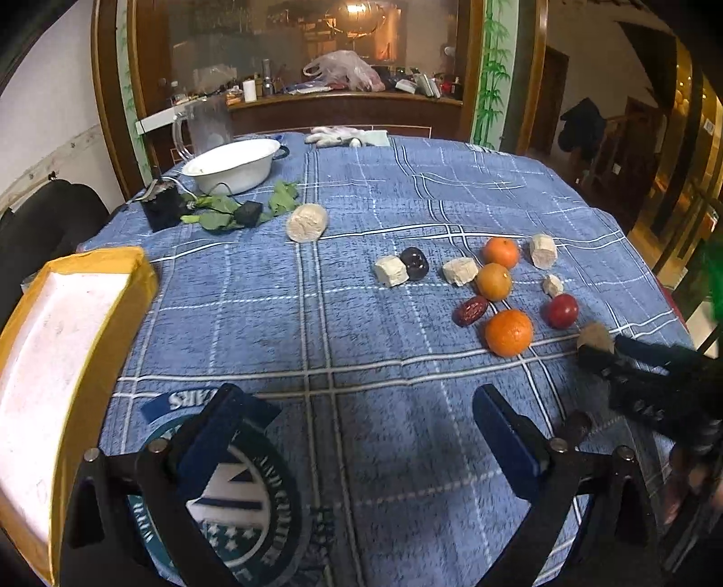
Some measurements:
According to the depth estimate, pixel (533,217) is 329 mm from the camera.
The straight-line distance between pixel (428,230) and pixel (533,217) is 189 mm.
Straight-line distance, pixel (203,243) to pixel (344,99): 716 mm.
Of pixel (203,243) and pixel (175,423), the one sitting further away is pixel (203,243).
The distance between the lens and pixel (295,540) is 104 mm.
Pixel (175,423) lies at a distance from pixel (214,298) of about 112 mm.
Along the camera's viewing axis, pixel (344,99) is 686 mm out.
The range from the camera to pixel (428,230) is 284 mm.
